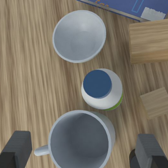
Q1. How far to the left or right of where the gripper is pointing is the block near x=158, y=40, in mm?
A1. 98 right

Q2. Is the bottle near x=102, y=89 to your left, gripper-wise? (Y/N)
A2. N.

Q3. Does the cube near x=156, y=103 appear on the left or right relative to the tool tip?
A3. right

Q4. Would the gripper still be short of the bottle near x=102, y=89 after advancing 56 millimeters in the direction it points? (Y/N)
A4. Y.

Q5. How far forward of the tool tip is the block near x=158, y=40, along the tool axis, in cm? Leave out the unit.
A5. 15.3

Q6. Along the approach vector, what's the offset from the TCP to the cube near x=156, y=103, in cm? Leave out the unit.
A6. 12.6

